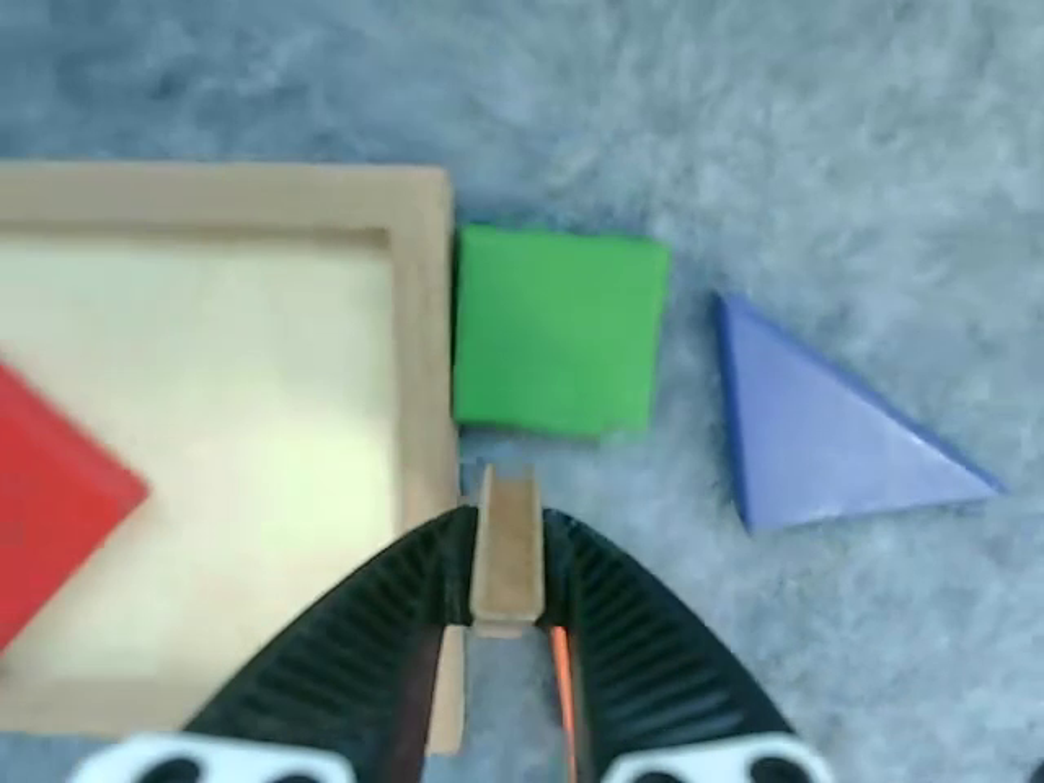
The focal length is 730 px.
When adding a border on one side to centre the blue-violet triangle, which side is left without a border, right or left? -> left
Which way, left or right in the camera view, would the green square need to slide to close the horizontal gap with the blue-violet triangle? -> right
